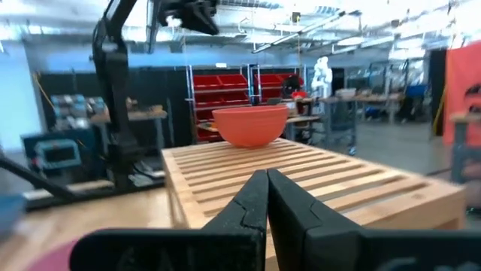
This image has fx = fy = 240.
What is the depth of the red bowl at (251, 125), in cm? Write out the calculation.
Physical size ≈ 12.3 cm
Edges: (218, 129), (285, 124)
Apparent size = √((285 - 218)² + (129 - 124)²) = 67 px
Depth = focal length × physical size / apparent size = 240 × 12.3 / 67 = 44.1 cm
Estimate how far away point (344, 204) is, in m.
0.211
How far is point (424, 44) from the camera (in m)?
4.307
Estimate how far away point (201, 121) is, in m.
3.604
